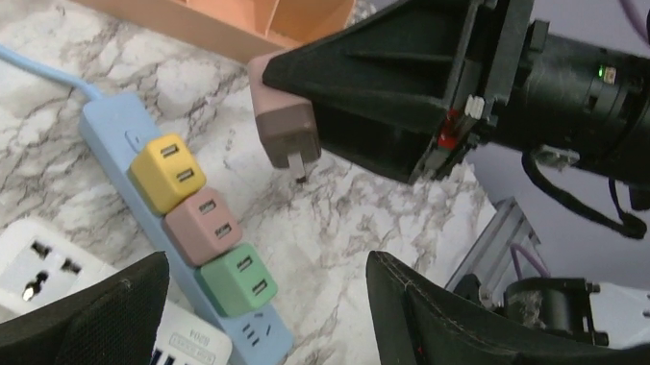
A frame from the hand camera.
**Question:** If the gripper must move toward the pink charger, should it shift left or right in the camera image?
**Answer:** Left.

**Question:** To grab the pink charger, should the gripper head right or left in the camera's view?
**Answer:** Left.

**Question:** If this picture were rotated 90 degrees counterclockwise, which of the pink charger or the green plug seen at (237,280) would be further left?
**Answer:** The pink charger.

